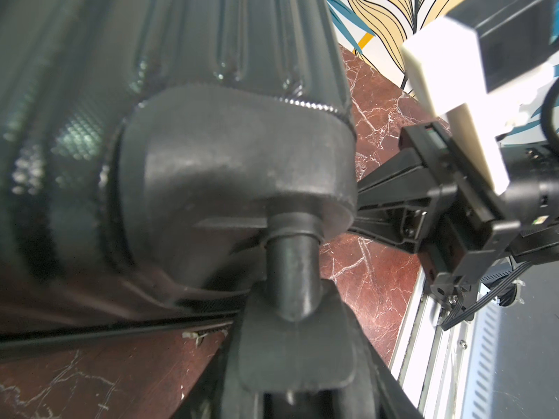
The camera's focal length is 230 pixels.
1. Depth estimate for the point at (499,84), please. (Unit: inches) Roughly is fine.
approximately 4 in
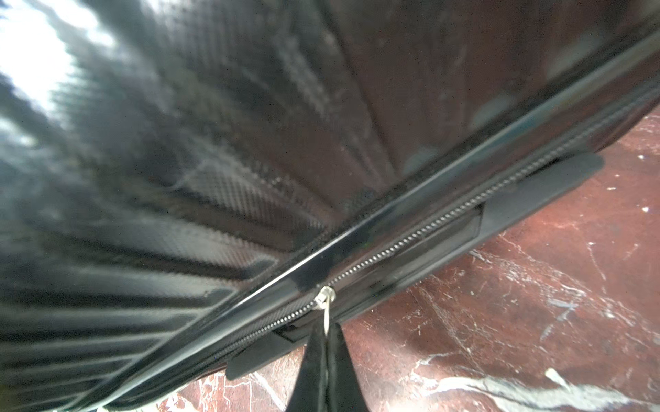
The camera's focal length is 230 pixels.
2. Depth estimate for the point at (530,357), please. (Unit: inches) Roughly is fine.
approximately 6 in
